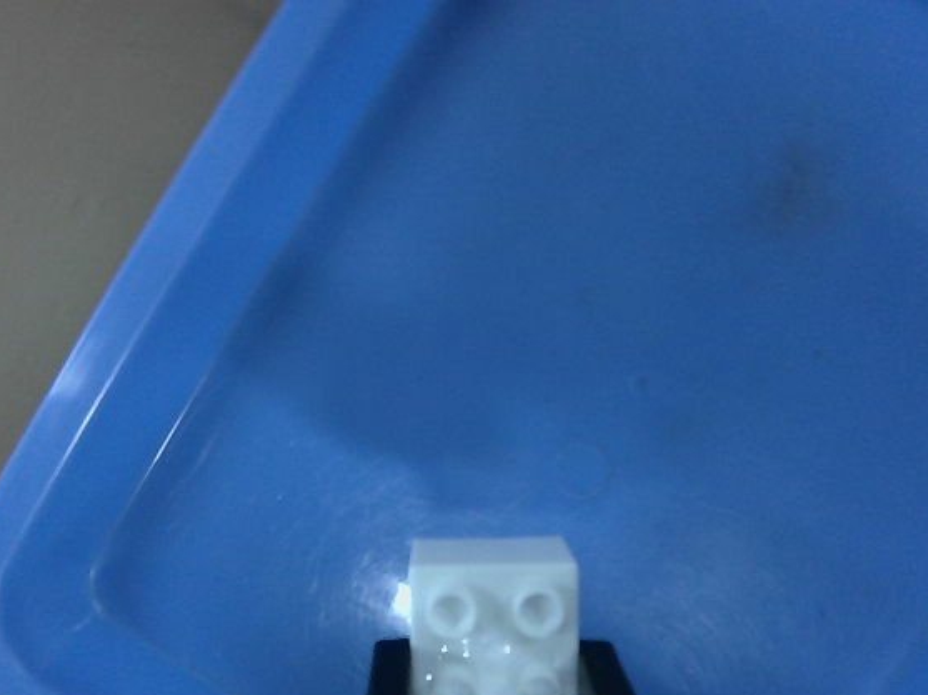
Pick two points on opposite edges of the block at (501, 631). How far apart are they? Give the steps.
Real size ≈ 3.1 cm
Opposite edges: (411, 633), (578, 630)
Apparent size = sqrt((578 - 411)^2 + (633 - 630)^2) = 167 px
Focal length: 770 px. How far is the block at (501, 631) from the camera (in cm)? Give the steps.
Depth = focal length * real size / apparent size = 770 * 3.1 / 167 = 14.3 cm
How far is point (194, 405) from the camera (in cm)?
22.8
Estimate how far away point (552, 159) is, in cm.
21.7
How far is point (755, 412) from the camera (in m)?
0.22
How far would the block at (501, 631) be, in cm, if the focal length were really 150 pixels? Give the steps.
Depth = focal length * real size / apparent size = 150 * 3.1 / 167 = 2.8 cm
